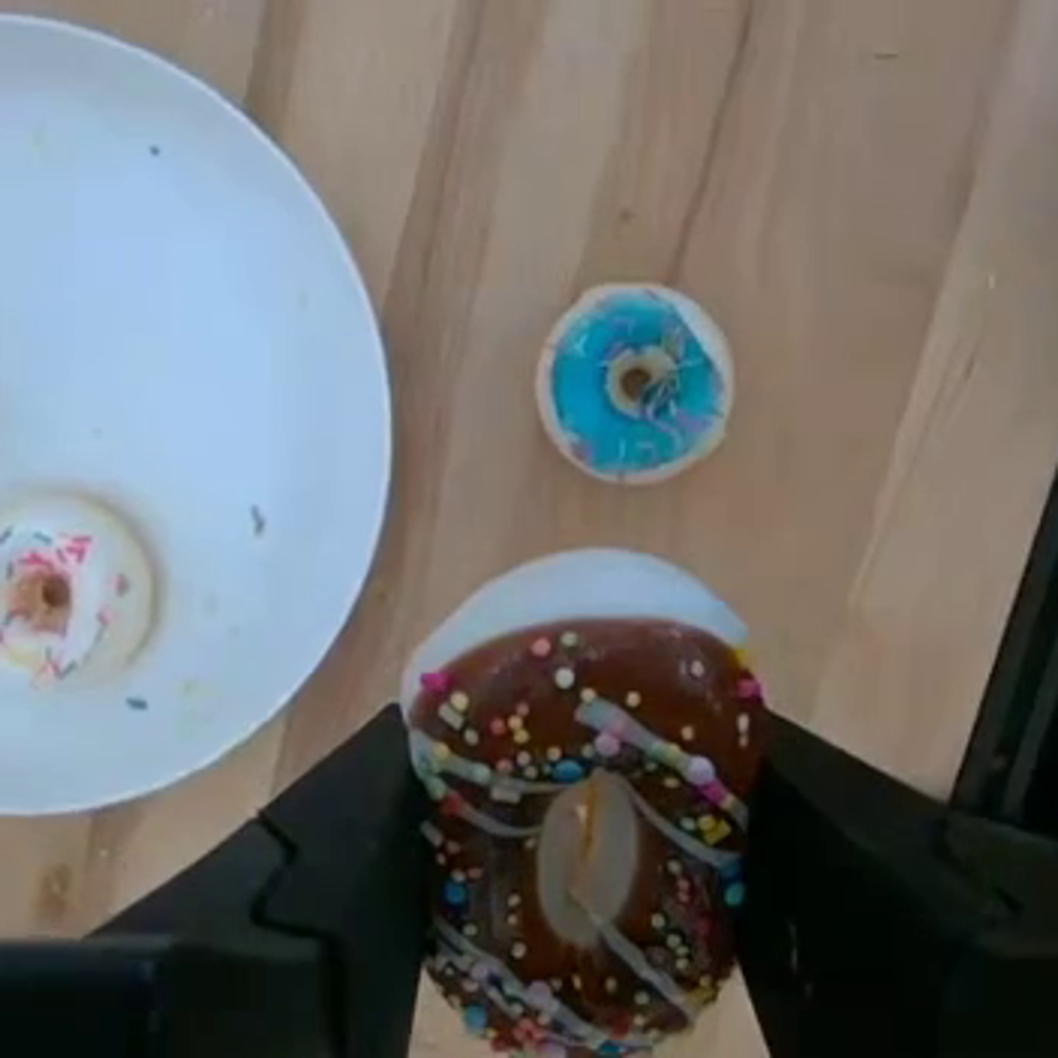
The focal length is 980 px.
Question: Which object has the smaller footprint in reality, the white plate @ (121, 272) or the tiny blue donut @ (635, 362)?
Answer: The tiny blue donut.

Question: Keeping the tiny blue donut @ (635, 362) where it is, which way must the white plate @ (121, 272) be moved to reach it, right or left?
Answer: Right.

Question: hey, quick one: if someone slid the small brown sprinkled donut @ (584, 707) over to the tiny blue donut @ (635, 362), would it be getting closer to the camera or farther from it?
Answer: Farther.

